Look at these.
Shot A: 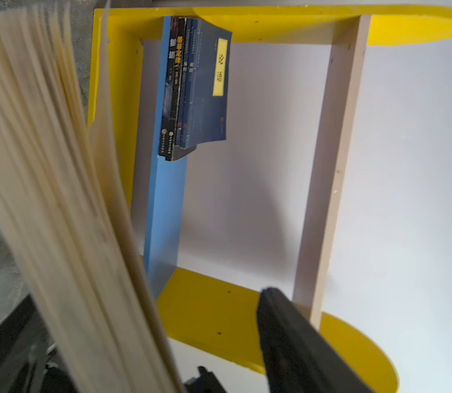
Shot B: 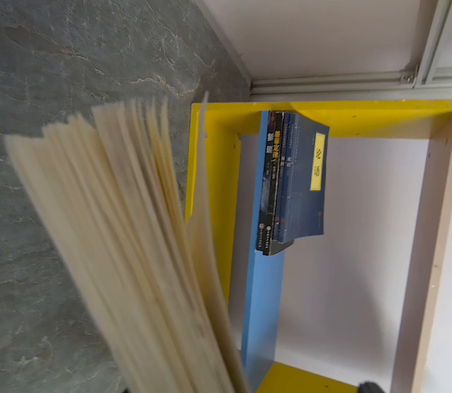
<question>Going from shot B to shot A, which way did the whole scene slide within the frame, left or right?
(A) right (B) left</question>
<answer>(B) left</answer>
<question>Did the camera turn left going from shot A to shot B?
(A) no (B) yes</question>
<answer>(B) yes</answer>
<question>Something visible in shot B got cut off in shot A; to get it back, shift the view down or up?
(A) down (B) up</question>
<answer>(B) up</answer>
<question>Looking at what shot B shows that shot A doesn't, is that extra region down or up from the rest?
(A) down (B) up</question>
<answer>(B) up</answer>
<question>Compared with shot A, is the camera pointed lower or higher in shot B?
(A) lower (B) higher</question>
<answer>(B) higher</answer>
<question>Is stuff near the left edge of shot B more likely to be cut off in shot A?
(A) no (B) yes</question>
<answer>(B) yes</answer>
